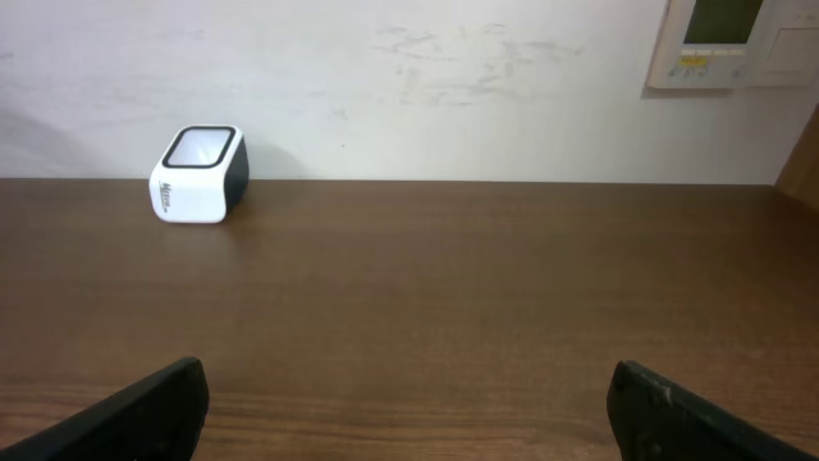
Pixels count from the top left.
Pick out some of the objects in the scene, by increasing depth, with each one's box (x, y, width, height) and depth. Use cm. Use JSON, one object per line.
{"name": "white wall thermostat", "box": [150, 125, 100, 98], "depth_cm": 49.0}
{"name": "white wall thermostat", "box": [648, 0, 171, 88], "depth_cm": 55.4}

